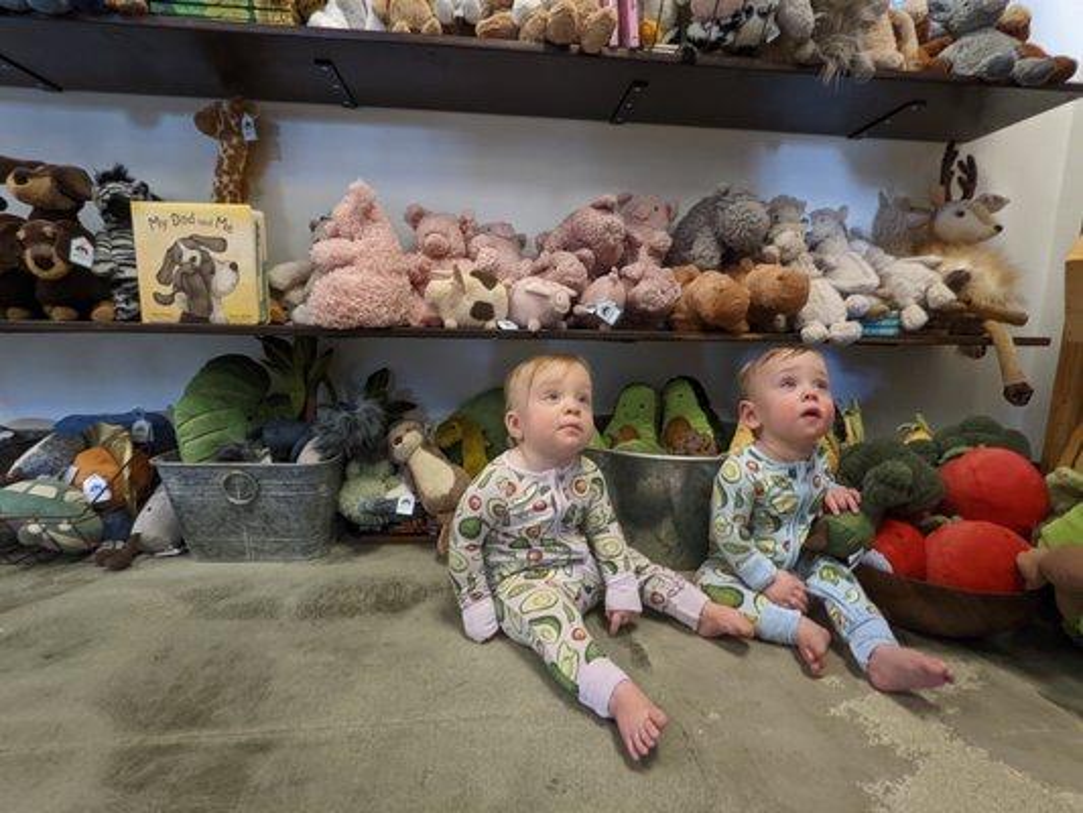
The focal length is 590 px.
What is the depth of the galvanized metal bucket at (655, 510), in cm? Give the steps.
Edges: (590, 457), (721, 458)
True span ≈ 25.3 cm
Span in pixels = √((721 - 590)² + (458 - 457)²) = 131 px
Distance from the camera = focal length × true span / span in pixels = 590 × 25.3 / 131 = 113.9 cm
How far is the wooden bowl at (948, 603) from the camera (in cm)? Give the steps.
Edges: (855, 573), (1043, 602)
True span ≈ 29.7 cm
Span in pixels = √((1043 - 855)² + (602 - 573)²) = 190 px
Distance from the camera = focal length × true span / span in pixels = 590 × 29.7 / 190 = 92.2 cm
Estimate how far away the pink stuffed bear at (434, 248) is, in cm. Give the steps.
Edges: (420, 204), (420, 292)
True span ≈ 18.6 cm
Span in pixels = 292 - 204 = 88 px
Distance from the camera = focal length × true span / span in pixels = 590 × 18.6 / 88 = 124.7 cm
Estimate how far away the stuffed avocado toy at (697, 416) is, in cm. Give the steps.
Edges: (691, 376), (691, 456)
True span ≈ 17.9 cm
Span in pixels = 456 - 376 = 80 px
Distance from the camera = focal length × true span / span in pixels = 590 × 17.9 / 80 = 132.0 cm
